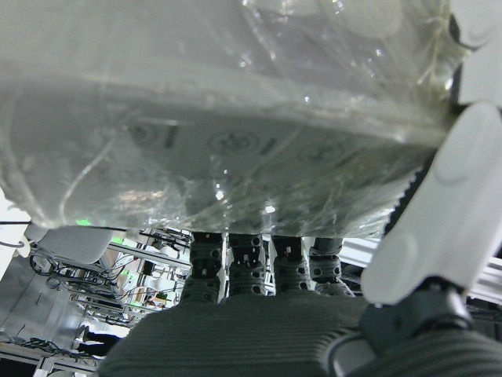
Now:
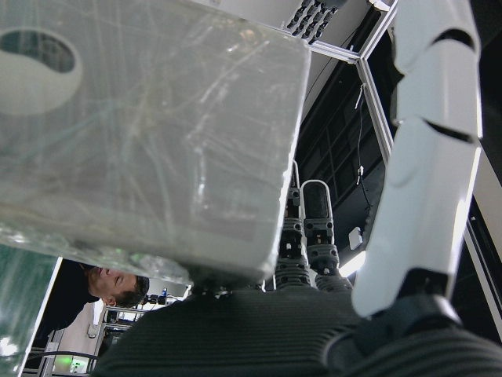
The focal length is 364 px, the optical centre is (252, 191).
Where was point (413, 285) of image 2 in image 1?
on the gripper
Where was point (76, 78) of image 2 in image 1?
out of view
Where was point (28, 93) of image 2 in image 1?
out of view
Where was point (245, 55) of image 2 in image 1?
out of view
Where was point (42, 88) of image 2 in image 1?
out of view
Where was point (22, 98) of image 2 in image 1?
out of view
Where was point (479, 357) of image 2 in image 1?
on the gripper
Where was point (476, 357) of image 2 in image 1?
on the gripper
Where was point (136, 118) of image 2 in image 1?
out of view
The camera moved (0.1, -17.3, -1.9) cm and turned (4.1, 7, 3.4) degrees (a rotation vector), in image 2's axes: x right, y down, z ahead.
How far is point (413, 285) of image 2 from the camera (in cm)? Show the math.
In image 1: it moves with the camera, so can't triangulate
Estimated depth ≈ 7.1 cm
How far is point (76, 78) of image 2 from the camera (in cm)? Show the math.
In image 1: out of view, so can't triangulate
Estimated depth ≈ 9.3 cm
